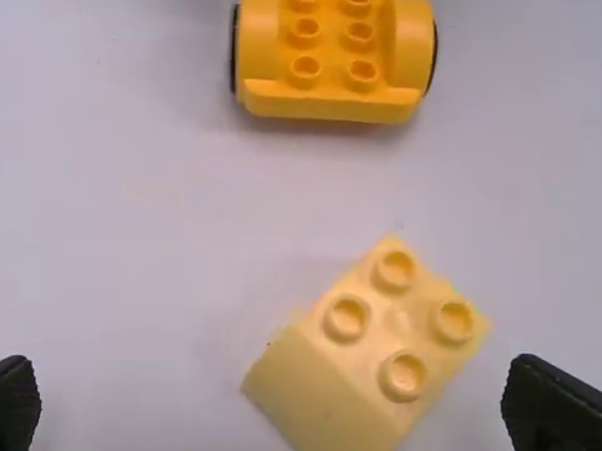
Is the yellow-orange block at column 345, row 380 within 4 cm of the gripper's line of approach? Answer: yes
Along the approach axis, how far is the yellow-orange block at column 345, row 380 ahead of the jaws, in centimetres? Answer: 0.5
